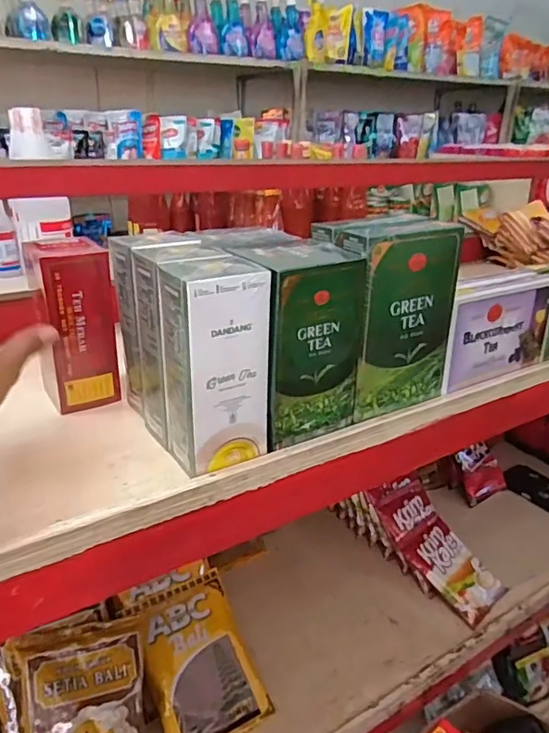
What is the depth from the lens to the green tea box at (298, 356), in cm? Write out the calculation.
Edge pixels: (294, 237), (333, 430)
Actual size across the view ≈ 15.5 cm
Size in pixels = sqrt((333 - 294)^2 + (430 - 237)^2) = 197 px
Focal length ≈ 550 px
Depth = focal length * actual size / size in pixels = 550 * 15.5 / 197 = 43.3 cm
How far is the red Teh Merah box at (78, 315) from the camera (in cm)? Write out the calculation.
Edge pixels: (63, 239), (89, 408)
Actual size across the view ≈ 14.9 cm
Size in pixels = sqrt((89 - 63)^2 + (408 - 239)^2) = 171 px
Depth = focal length * actual size / size in pixels = 550 * 14.9 / 171 = 47.9 cm
